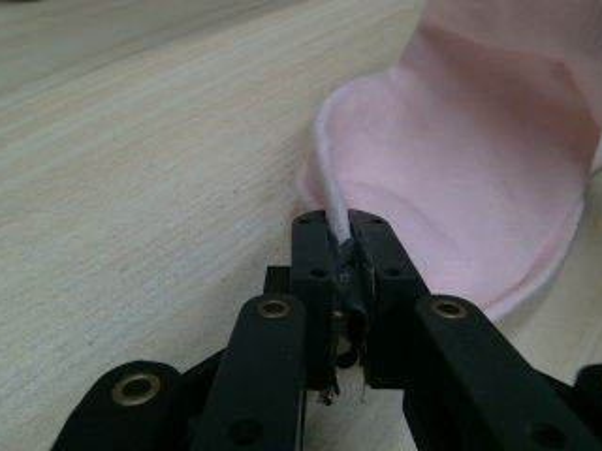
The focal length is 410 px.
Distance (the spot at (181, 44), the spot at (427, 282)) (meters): 0.125
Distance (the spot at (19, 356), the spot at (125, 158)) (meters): 0.060
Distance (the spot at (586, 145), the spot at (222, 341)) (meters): 0.135
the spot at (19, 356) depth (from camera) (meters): 0.091
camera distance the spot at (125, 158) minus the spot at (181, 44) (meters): -0.031
